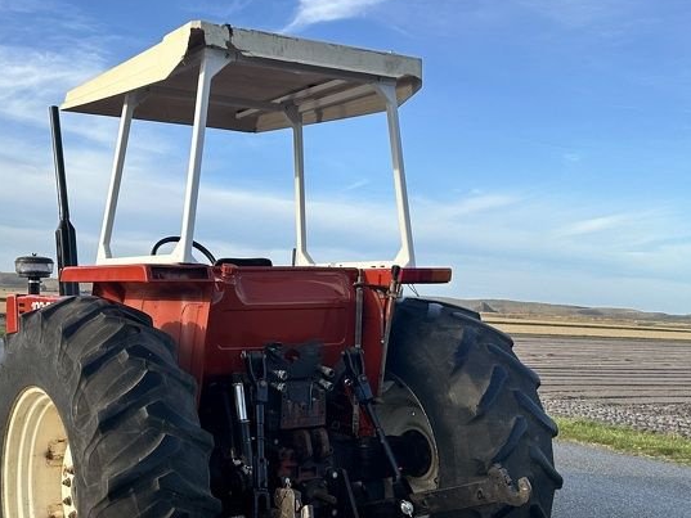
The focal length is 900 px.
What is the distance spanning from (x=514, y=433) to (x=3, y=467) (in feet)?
7.18

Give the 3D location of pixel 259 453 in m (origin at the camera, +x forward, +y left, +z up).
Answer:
(3.54, 0.34, -0.77)

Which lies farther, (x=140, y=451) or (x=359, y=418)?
(x=359, y=418)

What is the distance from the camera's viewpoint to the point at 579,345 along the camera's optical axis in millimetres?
41612

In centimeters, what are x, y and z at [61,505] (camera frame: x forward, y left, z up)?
(379, 125, -109)

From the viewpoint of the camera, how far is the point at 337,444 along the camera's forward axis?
401cm

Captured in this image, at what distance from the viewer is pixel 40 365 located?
3.34 meters

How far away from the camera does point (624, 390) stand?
2006 cm

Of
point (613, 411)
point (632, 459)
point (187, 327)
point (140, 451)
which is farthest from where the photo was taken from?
point (613, 411)

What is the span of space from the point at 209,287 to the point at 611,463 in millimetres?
6887

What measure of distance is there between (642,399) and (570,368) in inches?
333

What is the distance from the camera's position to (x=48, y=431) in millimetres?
3777

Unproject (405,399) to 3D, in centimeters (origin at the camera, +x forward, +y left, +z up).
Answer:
(419, -27, -65)

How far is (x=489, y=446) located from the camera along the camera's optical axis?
12.4 feet

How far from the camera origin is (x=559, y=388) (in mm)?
19148

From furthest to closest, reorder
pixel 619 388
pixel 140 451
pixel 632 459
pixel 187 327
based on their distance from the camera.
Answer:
pixel 619 388
pixel 632 459
pixel 187 327
pixel 140 451

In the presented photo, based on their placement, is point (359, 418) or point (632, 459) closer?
point (359, 418)

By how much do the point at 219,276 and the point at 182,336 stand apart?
300mm

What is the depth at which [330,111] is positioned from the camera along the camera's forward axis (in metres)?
4.92

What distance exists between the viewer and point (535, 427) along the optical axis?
394cm

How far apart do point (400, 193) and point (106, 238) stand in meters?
1.45

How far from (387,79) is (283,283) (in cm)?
109

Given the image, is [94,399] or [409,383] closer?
[94,399]
